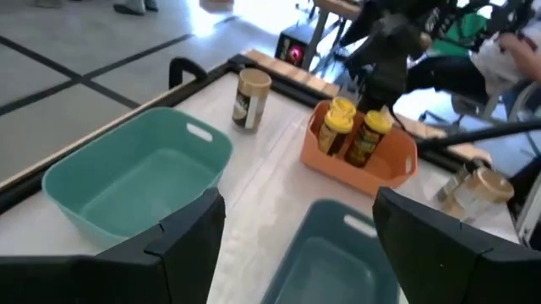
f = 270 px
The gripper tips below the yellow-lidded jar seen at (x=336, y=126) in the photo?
yes

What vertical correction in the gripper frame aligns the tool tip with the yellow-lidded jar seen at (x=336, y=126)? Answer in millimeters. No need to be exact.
down 56 mm

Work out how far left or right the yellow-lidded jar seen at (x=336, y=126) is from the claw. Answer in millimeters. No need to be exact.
right 95 mm

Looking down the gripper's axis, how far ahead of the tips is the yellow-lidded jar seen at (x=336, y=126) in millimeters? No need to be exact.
350 mm

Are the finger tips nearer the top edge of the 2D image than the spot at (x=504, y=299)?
yes

